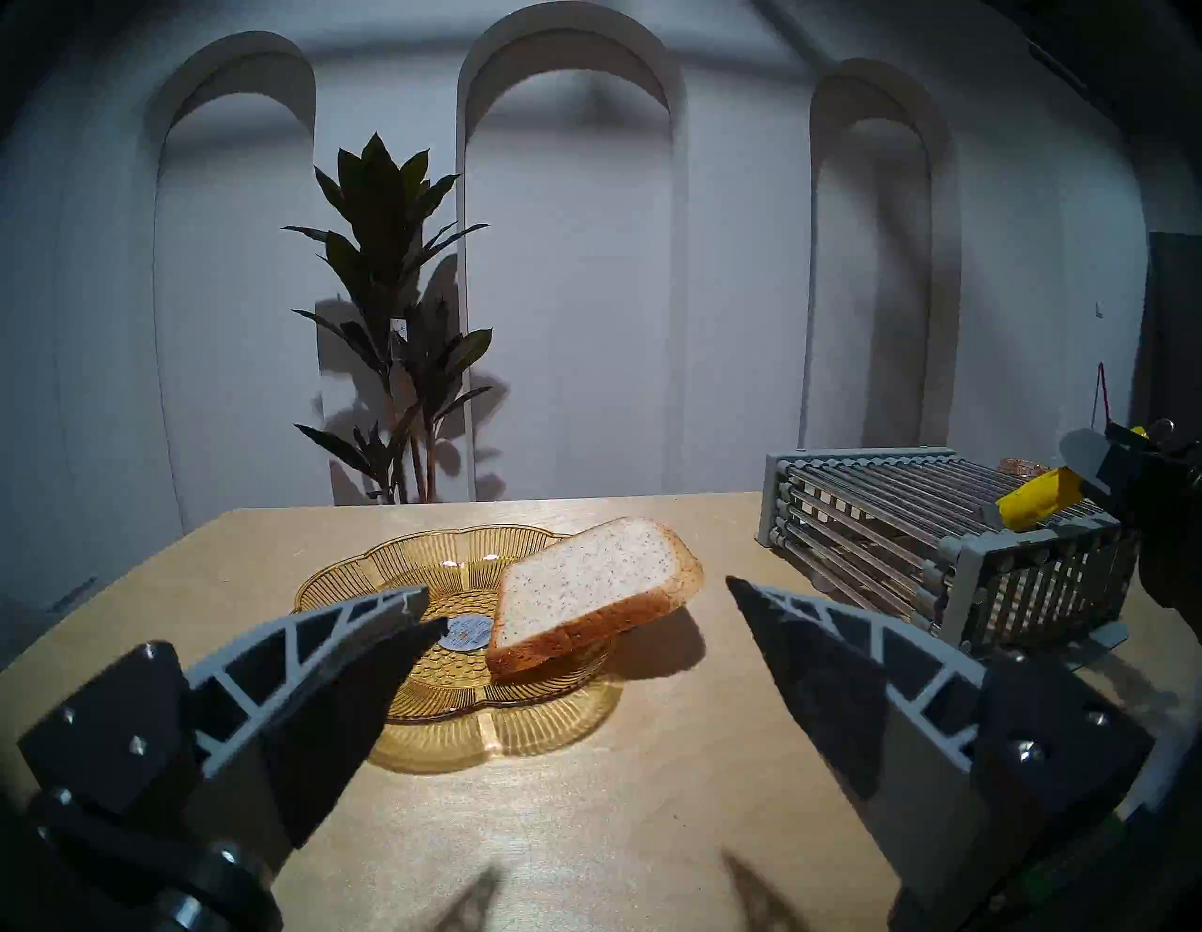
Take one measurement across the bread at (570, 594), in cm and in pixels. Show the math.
Real span ≈ 12.8 cm
Edges: (495, 623), (687, 549)
Span in the image = √((687 − 495)² + (623 − 549)²) = 206 px
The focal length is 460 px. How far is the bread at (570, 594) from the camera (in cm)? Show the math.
Distance = focal length × real span / span in the image = 460 × 12.8 / 206 = 28.6 cm
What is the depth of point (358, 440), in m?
1.43
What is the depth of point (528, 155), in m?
1.59
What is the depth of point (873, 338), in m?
1.92
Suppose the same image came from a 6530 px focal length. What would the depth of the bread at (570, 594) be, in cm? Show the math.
Distance = focal length × real span / span in the image = 6530 × 12.8 / 206 = 405.7 cm
